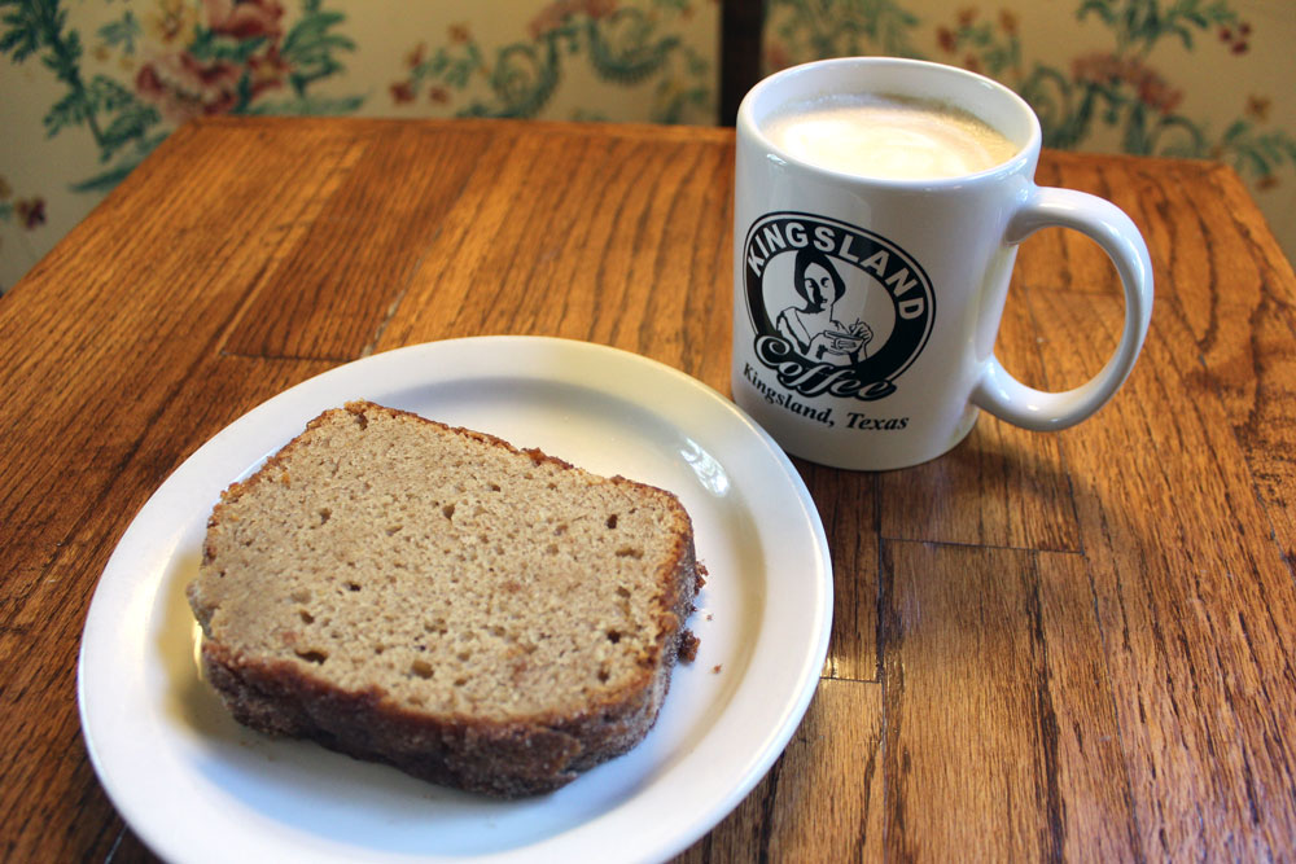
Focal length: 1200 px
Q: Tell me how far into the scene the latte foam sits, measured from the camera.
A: 341 mm
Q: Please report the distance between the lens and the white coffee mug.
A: 312 mm
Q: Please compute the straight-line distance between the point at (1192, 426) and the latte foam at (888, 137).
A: 135 mm
